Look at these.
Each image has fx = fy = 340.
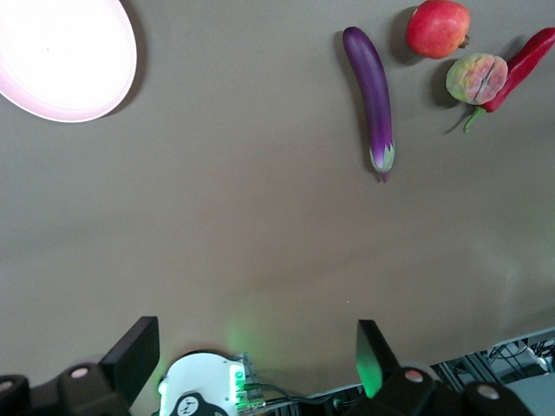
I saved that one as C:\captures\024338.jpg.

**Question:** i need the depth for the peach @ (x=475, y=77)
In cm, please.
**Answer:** 48.0 cm

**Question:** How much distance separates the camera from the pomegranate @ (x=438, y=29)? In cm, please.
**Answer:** 44.0 cm

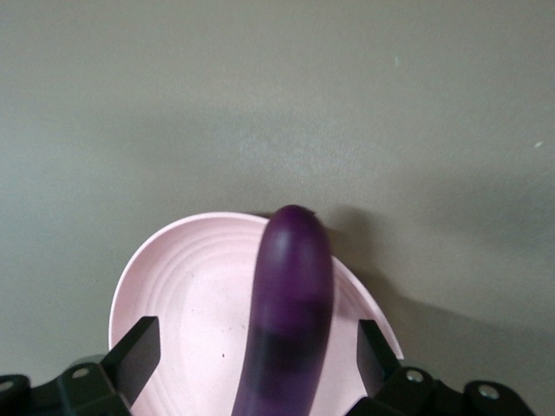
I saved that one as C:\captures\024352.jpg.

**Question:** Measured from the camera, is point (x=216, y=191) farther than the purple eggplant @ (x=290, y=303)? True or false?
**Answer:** true

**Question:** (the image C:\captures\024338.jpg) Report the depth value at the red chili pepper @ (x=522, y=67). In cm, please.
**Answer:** 49.8 cm

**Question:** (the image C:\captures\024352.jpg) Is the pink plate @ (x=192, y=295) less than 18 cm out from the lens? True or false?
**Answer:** false

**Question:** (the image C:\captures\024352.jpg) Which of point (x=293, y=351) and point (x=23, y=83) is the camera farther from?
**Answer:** point (x=23, y=83)

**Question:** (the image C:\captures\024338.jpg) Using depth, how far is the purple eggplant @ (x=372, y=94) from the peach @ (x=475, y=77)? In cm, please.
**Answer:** 14.7 cm

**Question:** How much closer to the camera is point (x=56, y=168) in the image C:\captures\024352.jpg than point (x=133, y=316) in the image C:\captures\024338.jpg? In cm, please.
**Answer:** 36.6 cm

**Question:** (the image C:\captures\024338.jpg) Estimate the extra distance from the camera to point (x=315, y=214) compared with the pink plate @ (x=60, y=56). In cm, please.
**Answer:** 17.0 cm

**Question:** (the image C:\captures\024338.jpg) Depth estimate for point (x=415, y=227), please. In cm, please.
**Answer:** 65.2 cm

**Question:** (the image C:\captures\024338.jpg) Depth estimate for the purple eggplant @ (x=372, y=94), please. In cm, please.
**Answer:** 49.9 cm

